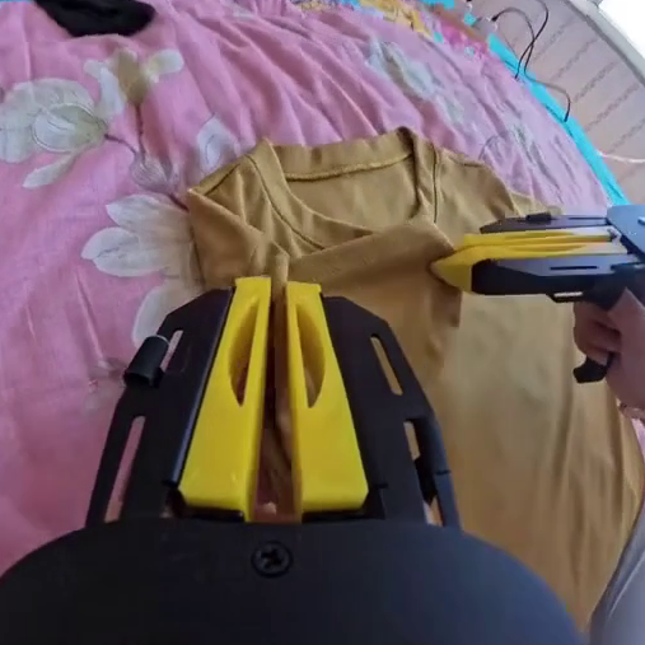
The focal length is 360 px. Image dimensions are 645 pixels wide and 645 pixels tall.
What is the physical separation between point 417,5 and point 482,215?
0.71 meters

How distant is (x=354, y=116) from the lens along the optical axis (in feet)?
0.91

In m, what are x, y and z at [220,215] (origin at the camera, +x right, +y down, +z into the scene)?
(-0.054, -0.056, 0.179)

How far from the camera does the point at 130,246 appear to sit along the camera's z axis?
166 millimetres

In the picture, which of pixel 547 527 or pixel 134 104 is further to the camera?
pixel 547 527

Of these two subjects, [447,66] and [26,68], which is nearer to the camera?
[26,68]

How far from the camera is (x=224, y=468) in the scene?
6.7 cm

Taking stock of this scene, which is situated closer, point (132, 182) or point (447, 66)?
point (132, 182)

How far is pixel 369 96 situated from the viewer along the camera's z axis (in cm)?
29.5

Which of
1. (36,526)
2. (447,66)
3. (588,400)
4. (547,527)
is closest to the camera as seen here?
(36,526)

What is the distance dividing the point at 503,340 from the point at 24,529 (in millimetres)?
326

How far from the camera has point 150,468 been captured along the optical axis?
0.06m

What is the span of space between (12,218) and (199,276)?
0.352 feet

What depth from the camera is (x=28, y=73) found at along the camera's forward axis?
0.497 ft

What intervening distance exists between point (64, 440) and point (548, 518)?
0.33m

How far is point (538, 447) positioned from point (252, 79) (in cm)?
37.0

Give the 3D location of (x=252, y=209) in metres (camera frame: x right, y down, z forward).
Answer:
(-0.041, -0.067, 0.204)

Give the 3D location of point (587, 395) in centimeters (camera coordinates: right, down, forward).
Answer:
(26.6, 7.9, 30.6)

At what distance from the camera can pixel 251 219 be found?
0.20m

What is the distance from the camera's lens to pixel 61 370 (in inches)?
5.18

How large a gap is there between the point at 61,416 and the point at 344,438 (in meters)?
0.13

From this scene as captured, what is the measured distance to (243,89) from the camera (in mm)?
232

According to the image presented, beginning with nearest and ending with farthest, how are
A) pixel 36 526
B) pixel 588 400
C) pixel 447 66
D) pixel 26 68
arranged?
pixel 36 526 < pixel 26 68 < pixel 588 400 < pixel 447 66
